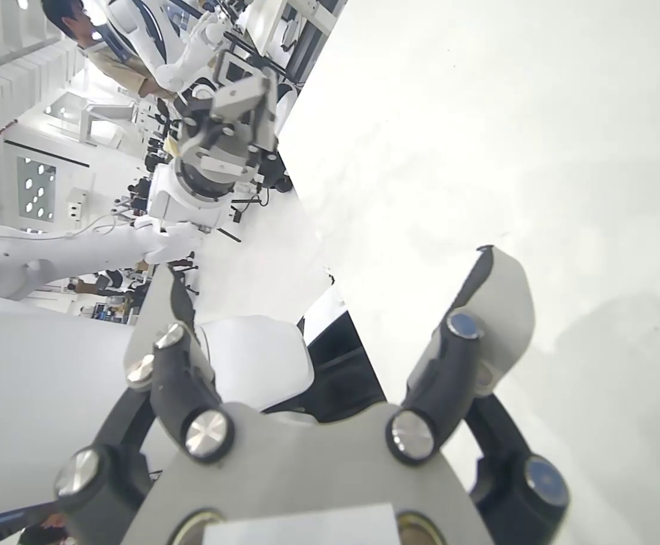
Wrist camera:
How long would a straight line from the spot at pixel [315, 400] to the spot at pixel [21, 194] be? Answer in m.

4.783 metres

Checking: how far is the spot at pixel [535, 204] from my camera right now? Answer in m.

0.197 metres

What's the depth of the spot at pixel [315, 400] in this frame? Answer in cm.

66.9 centimetres

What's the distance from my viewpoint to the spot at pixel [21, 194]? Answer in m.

3.239 metres

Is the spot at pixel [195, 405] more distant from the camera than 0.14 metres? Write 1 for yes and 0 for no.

0

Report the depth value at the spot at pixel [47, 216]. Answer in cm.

342.6 centimetres

